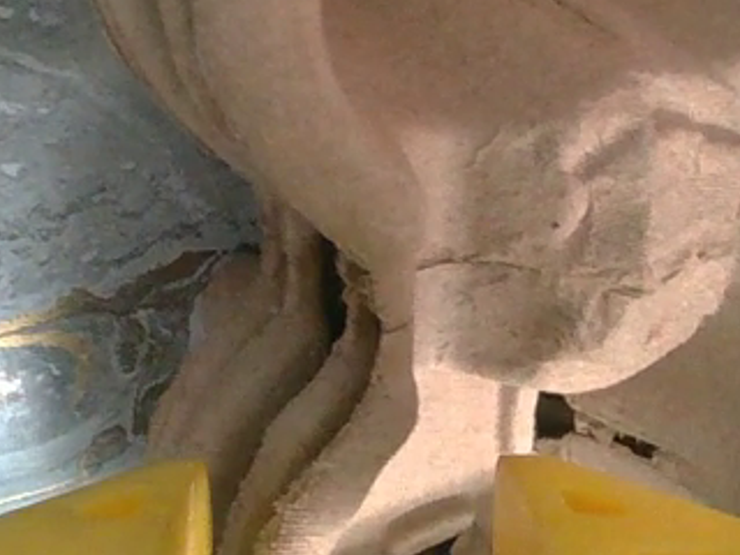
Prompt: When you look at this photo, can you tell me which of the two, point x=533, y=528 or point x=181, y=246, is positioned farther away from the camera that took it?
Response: point x=181, y=246

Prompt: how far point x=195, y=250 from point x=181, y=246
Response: 0.3 centimetres

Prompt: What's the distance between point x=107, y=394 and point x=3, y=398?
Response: 1.7 centimetres

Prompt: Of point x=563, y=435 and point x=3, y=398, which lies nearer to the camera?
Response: point x=3, y=398

